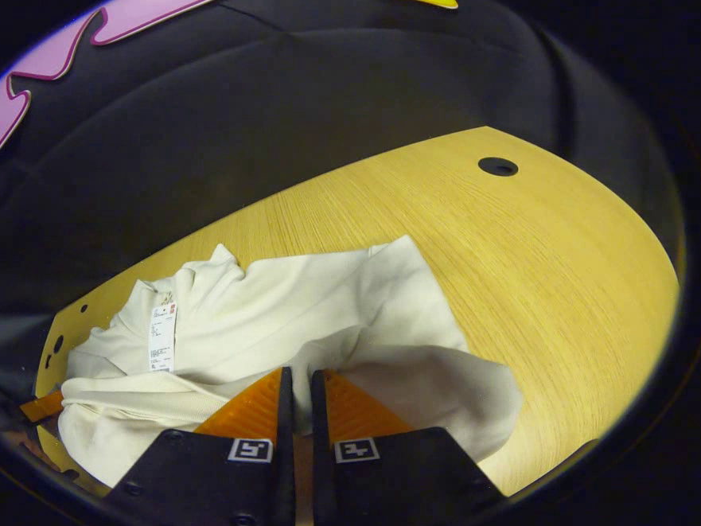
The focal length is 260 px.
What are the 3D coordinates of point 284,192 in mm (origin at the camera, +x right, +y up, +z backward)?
(-91, 114, -342)

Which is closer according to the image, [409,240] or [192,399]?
[192,399]

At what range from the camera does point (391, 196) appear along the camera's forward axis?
282 millimetres

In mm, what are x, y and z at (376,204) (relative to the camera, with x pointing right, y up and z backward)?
(31, 74, -279)

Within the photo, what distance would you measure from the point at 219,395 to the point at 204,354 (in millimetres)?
58

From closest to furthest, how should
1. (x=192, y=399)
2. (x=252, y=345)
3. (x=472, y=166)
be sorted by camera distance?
(x=192, y=399), (x=252, y=345), (x=472, y=166)

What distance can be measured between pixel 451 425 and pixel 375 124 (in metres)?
0.374

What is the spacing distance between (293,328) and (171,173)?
0.252 m

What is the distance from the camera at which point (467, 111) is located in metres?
0.345

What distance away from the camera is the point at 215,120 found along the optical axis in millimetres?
210

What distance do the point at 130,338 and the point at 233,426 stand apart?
25.5 cm

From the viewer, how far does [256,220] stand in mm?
313

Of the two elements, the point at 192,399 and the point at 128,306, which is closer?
the point at 192,399

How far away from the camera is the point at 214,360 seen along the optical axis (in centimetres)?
17.4

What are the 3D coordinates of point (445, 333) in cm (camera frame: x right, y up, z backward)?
(6.2, -4.9, -14.8)

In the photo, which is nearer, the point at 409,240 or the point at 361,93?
the point at 409,240

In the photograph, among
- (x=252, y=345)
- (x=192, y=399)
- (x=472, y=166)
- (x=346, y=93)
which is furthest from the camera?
(x=472, y=166)

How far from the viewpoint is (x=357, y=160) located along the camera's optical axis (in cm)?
35.2

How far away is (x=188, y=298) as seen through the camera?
8.80 inches

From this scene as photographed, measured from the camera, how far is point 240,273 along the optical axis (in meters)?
0.227

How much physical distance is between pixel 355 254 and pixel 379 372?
0.113 metres

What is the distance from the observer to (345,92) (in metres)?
0.251

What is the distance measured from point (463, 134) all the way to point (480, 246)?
1.001ft
